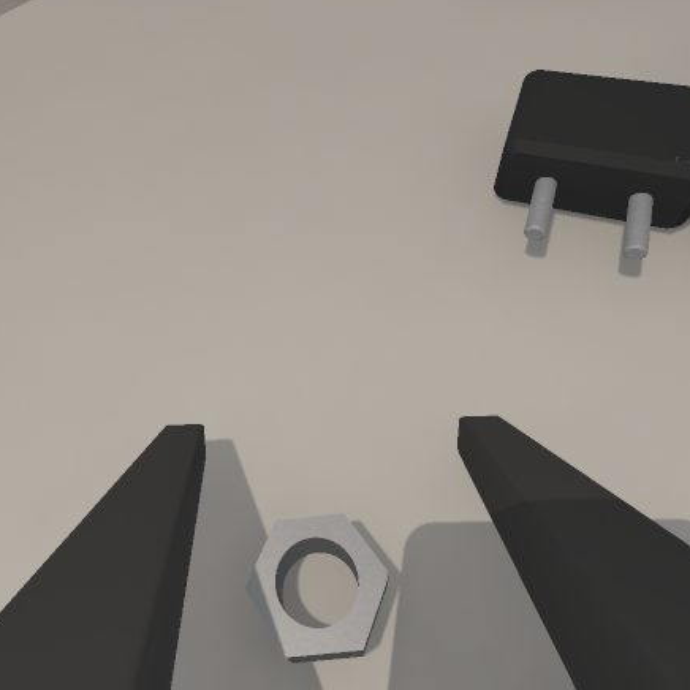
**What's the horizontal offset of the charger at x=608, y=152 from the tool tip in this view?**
60 mm to the right.

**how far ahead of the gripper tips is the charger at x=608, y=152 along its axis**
About 32 mm.

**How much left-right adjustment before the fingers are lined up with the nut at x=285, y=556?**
9 mm to the left.

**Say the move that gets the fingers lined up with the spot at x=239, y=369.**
17 mm to the left, 4 mm up.

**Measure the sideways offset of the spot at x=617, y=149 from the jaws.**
62 mm to the right.

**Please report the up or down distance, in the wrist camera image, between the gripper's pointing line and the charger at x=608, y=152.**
48 mm up.

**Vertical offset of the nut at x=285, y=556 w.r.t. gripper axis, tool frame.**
11 mm down.

